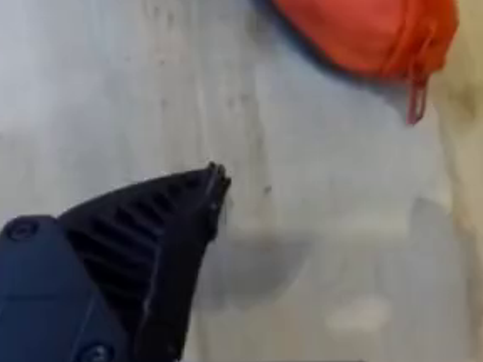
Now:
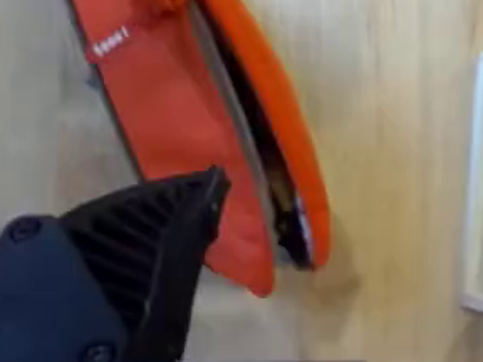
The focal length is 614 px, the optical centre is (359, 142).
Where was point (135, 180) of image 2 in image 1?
out of view
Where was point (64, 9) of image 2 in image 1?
out of view
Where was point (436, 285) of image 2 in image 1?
out of view
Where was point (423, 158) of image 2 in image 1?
out of view
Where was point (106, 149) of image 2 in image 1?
out of view
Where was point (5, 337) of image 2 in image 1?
on the gripper
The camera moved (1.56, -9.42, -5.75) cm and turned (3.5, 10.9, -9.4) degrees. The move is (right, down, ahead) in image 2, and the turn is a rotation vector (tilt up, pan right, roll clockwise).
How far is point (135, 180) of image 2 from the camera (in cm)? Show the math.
In image 1: out of view, so can't triangulate
Depth by eye ≈ 34.4 cm
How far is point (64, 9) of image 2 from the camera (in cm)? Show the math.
In image 1: out of view, so can't triangulate
Depth by eye ≈ 33.6 cm
